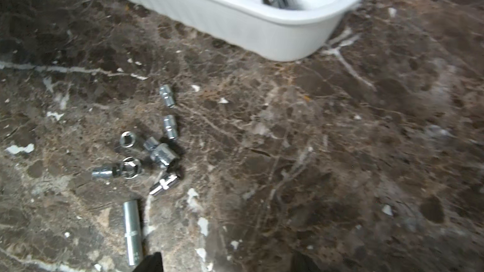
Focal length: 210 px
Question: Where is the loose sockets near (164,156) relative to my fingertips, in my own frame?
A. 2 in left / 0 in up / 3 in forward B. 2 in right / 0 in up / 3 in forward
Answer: A.

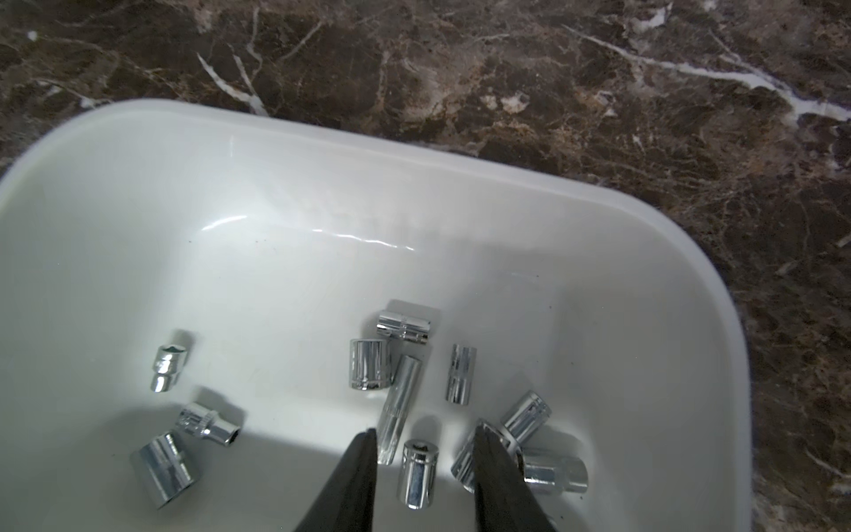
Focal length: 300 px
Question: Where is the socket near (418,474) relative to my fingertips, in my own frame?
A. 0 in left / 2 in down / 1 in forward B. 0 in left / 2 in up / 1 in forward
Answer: A.

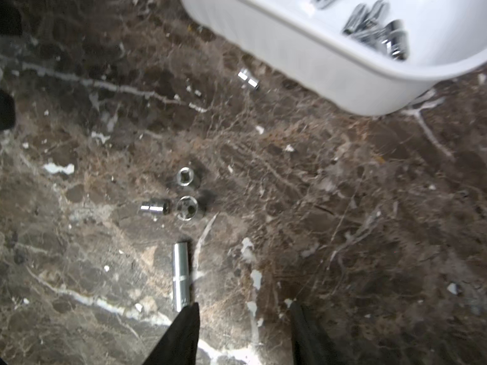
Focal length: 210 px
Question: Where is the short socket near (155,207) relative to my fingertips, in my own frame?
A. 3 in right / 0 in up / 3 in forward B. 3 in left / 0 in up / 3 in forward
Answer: B.

